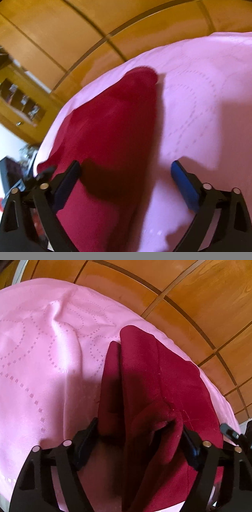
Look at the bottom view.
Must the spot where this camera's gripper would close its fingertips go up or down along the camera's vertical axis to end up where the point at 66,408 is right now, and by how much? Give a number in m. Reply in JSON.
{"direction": "up", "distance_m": 0.019}

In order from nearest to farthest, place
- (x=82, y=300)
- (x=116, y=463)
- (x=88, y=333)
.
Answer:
(x=116, y=463) → (x=88, y=333) → (x=82, y=300)

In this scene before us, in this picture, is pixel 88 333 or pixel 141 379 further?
pixel 88 333

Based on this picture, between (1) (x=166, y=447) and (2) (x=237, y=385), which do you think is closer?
(1) (x=166, y=447)

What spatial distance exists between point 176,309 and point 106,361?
1.457ft

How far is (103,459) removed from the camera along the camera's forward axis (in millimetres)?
94

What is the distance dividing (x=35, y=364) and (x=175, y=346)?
1.509 feet

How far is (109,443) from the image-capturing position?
106mm

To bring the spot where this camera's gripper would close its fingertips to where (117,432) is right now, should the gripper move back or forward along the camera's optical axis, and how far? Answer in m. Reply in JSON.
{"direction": "back", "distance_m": 0.026}

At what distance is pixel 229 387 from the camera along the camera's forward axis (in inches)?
23.32

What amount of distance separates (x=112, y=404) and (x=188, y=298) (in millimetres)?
516

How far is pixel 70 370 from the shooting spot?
119mm

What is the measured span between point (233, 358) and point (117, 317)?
63.9 cm

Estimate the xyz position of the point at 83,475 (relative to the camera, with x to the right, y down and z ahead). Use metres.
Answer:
(-0.038, 0.075, 0.077)

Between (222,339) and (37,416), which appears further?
(222,339)

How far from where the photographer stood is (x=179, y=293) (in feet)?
1.12

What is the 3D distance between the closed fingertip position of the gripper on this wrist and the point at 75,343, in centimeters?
12.2

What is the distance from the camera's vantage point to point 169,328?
468mm

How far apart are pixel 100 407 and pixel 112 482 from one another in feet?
0.25

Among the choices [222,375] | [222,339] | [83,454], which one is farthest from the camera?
[222,375]

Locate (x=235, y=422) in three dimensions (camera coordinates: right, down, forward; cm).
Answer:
(81.0, 26.6, 57.7)

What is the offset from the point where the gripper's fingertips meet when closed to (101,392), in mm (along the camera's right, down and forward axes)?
(-37, -31, 2)

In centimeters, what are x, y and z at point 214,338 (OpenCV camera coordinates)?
(42.3, -23.6, 43.0)

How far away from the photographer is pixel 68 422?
94 millimetres

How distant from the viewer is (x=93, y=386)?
0.13 m

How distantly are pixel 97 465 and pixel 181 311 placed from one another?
56.1 cm

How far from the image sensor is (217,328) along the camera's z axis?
15.22 inches
